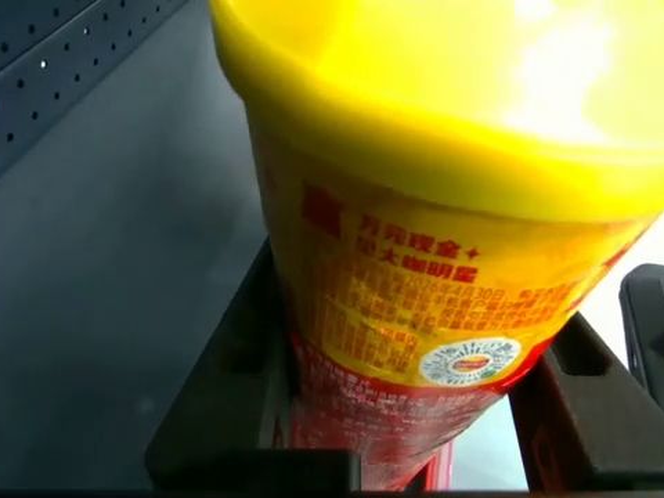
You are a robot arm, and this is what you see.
[request] The surface at [112, 235] is less than 18 cm from camera, true?
[reply] No
[request] I want to know how far the surface at [210, 310] is from the camera. I need it in cm.
[reply] It's about 25.7 cm away.
[request] Depth to the surface at [13, 291], please. I need it in cm.
[reply] Estimated at 25.8 cm.
[request] checking depth order, the surface at [115, 271] or the surface at [168, 386] nearer the camera?
[reply] The closer one is the surface at [168, 386].
[request] Tell me how far into the scene the surface at [197, 67] sits, measured from the camera. I need it in cm.
[reply] Depth: 42.9 cm.
[request] what depth is the surface at [109, 353] at
I need it in cm.
[reply] Roughly 23.7 cm from the viewpoint.
[request] I want to know how far the surface at [13, 291] is from the surface at [197, 67]. I need it in cm.
[reply] The distance is about 26.0 cm.
